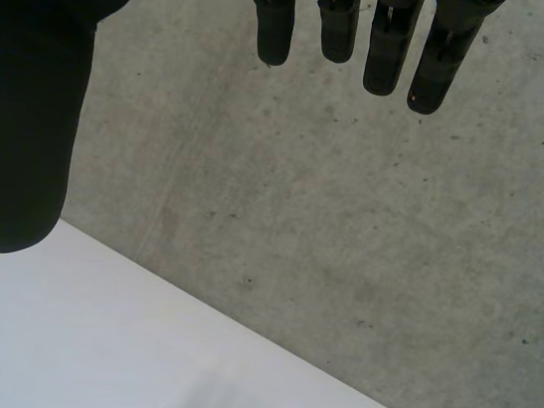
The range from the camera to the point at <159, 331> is 563 millimetres.
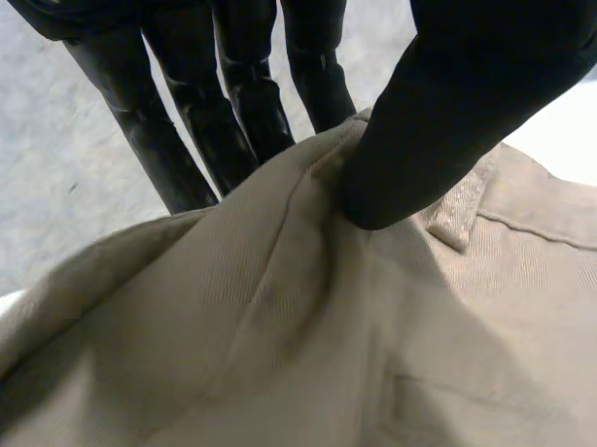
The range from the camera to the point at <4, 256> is 474 millimetres.
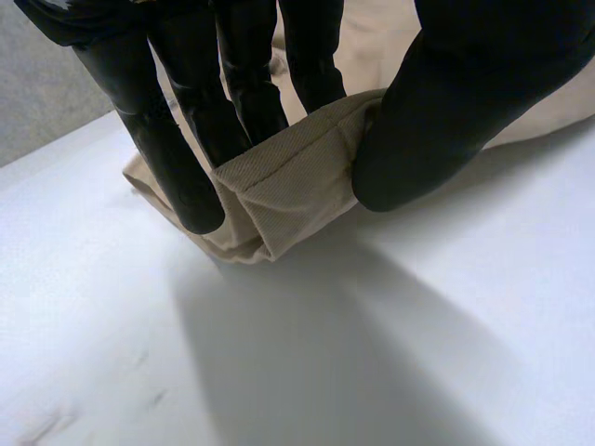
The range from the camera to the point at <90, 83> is 581 millimetres.
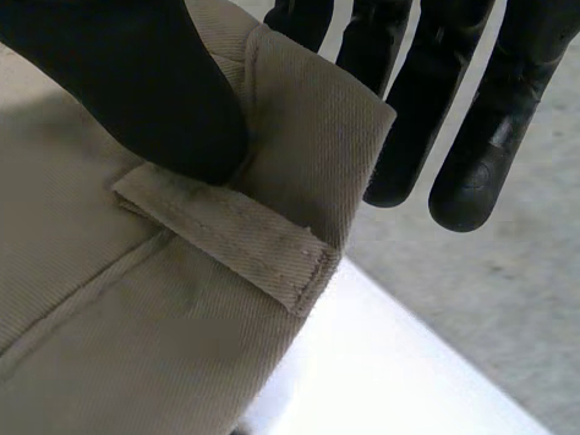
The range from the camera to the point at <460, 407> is 451 millimetres.
